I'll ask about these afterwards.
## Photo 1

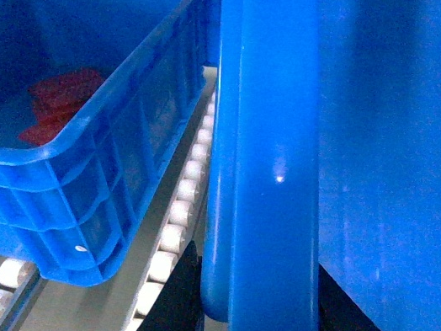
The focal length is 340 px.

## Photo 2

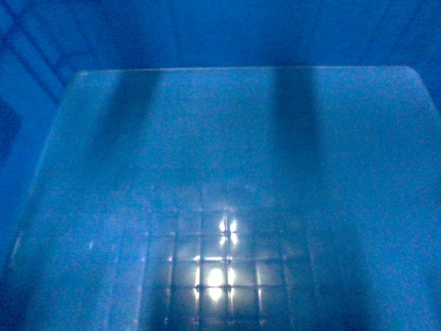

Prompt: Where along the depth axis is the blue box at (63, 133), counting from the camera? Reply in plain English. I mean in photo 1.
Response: 22.4 cm from the camera.

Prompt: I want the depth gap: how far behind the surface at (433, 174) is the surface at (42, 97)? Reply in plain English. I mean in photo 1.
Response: My estimate is 26.8 cm.

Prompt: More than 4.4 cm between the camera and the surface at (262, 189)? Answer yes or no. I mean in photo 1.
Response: yes

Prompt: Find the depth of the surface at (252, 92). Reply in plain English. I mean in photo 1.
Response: Somewhere near 6.8 cm.

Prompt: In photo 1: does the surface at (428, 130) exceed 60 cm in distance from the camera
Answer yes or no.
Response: no

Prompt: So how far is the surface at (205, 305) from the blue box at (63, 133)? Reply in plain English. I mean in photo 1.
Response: Best guess: 18.6 cm.

